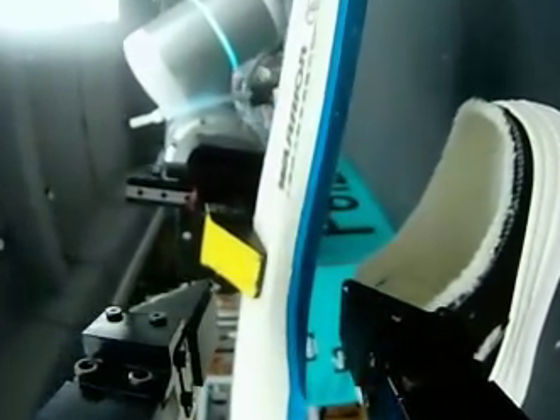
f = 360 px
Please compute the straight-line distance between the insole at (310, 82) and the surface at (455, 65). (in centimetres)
20.9 centimetres.
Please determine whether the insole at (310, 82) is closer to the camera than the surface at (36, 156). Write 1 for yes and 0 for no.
1
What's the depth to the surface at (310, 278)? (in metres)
0.094 metres.
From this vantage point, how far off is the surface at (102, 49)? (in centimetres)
395.1 centimetres.
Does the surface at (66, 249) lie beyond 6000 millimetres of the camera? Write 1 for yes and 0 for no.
0
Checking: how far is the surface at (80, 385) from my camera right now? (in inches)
2.7 inches.
